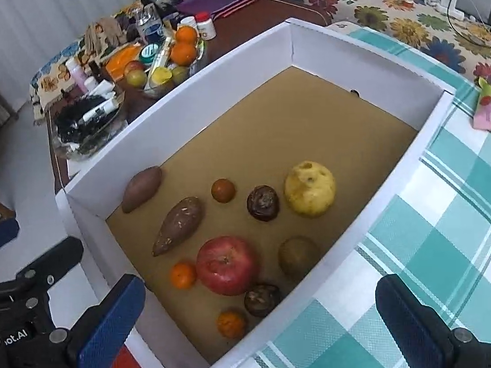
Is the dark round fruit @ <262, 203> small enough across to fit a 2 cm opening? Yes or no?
no
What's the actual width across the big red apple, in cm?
Edge to edge, the big red apple spans 6.7 cm.
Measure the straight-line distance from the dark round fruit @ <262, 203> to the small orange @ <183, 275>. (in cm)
Taking depth into account, the dark round fruit @ <262, 203> and the small orange are 12.9 cm apart.
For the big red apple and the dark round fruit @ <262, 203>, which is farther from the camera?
When the big red apple and the dark round fruit @ <262, 203> are compared by camera distance, the farther is the dark round fruit.
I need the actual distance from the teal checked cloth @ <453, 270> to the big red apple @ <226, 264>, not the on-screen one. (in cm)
From the teal checked cloth to the big red apple it is 28.5 cm.
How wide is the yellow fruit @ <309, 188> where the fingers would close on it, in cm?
Edge to edge, the yellow fruit @ <309, 188> spans 6.1 cm.
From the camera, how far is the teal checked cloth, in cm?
From where the picture was taken, the teal checked cloth is about 27.7 cm away.
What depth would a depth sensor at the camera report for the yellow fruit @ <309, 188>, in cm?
The depth of the yellow fruit @ <309, 188> is 30.2 cm.
